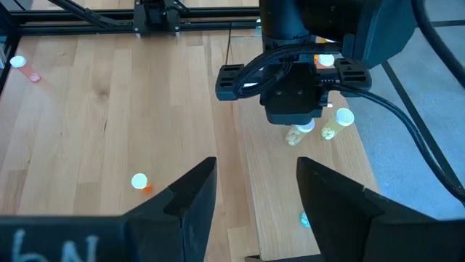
How far does the white cap near (344, 115) lie from the point of view of this shot?
(1) 0.163 m
(2) 0.485 m
(3) 0.338 m
(4) 0.235 m
3
Exceeds 0.015 m in width: the white cap near (344, 115)?
(1) Yes
(2) No
1
